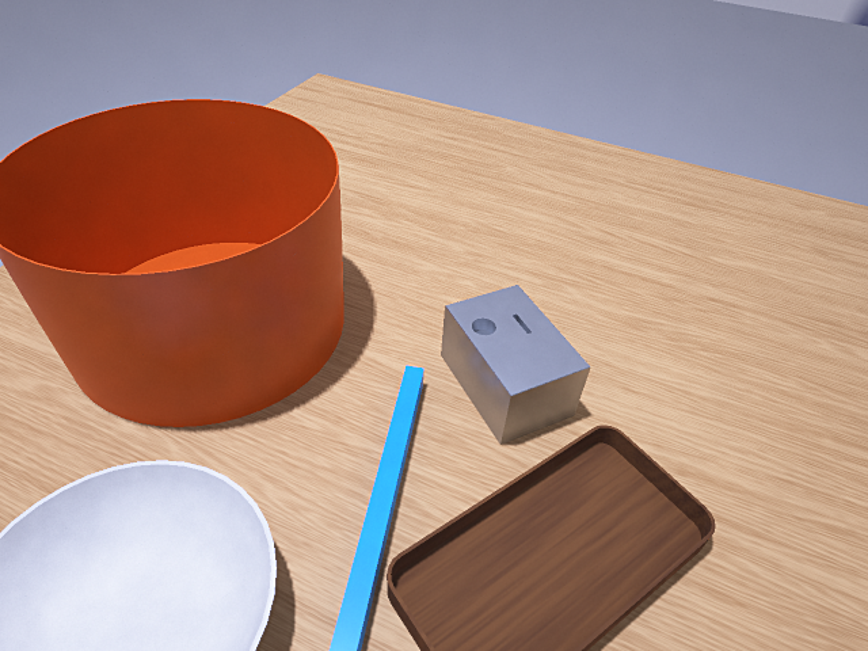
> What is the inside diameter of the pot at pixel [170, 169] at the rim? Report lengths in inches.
10.0
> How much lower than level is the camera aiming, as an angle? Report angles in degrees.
44
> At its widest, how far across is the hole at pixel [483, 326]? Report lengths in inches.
0.8
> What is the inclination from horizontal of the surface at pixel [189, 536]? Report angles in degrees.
33
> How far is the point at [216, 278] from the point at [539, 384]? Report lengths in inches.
9.5
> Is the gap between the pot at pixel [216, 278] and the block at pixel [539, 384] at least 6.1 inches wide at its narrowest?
No
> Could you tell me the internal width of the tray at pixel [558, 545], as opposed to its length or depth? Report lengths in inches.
4.1
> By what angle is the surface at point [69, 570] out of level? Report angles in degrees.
34
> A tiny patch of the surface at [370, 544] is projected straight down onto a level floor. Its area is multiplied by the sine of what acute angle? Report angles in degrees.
90
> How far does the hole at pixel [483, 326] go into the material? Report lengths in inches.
0.5
